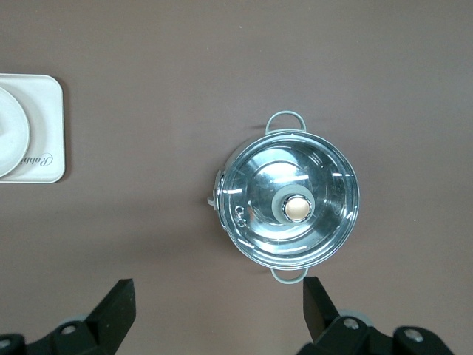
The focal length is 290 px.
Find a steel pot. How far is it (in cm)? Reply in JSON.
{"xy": [284, 199], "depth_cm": 44.8}
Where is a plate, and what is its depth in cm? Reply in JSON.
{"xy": [13, 121], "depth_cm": 58.4}
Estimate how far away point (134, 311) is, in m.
0.15
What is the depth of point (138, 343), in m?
0.64
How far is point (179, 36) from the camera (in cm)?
58.5
